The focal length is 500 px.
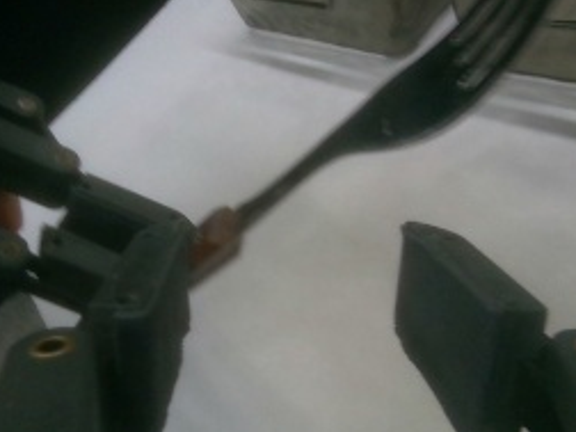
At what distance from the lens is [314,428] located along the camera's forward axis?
0.591 ft

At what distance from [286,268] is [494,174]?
0.094m

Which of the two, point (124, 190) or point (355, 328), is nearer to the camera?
point (124, 190)

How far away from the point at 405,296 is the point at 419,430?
0.092 metres

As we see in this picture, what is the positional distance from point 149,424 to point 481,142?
0.187m

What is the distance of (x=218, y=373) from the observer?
0.213 meters

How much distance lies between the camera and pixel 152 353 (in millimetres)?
68

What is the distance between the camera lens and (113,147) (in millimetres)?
365

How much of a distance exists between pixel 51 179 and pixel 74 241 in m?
0.027

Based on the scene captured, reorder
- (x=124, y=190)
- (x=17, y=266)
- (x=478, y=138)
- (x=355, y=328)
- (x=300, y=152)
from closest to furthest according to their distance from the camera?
1. (x=17, y=266)
2. (x=124, y=190)
3. (x=355, y=328)
4. (x=478, y=138)
5. (x=300, y=152)

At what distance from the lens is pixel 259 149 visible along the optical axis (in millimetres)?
282

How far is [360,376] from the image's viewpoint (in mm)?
183

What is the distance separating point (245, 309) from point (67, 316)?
4.99 inches

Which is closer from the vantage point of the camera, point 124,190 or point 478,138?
point 124,190

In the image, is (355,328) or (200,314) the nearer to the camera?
(355,328)

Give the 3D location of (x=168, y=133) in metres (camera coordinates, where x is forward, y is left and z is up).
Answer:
(0.340, 0.084, 0.057)

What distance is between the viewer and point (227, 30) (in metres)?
0.380

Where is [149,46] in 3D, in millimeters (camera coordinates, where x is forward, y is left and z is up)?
(433, 123, 150)

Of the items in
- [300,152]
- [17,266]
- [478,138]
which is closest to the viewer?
[17,266]

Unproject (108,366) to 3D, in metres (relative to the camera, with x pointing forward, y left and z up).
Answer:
(0.067, 0.025, -0.021)

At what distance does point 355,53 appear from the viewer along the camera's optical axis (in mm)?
289

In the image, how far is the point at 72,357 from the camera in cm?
6.3
